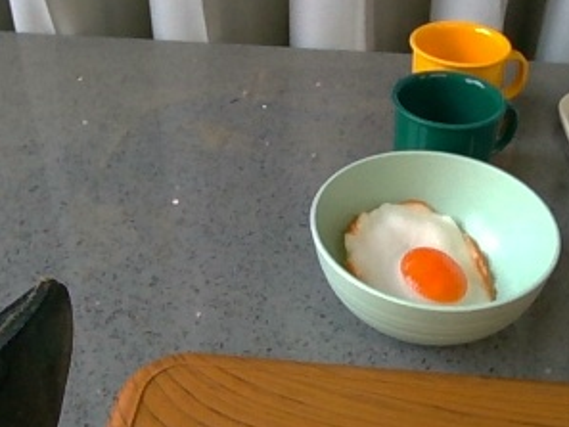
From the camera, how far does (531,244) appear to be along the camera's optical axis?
16.34 inches

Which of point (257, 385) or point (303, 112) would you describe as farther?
point (303, 112)

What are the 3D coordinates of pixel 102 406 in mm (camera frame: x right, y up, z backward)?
(-88, -93, -381)

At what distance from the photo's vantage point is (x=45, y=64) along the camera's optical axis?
68.5 cm

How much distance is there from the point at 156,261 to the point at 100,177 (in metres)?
0.105

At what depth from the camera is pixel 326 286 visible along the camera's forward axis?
0.449 m

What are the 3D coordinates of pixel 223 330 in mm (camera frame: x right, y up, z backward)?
(-33, -62, -422)

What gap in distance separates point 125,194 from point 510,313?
272mm

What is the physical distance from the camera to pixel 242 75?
0.665 meters

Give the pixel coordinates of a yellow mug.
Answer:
(466, 50)

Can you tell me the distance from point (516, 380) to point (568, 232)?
14.0 cm

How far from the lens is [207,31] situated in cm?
70.4

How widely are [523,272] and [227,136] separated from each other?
258mm

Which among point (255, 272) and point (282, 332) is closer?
point (282, 332)

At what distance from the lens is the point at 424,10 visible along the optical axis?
69.8 centimetres

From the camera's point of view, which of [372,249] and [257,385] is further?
[372,249]

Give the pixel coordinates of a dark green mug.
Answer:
(453, 115)

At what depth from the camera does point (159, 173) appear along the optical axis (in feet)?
1.789

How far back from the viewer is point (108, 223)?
1.638 ft
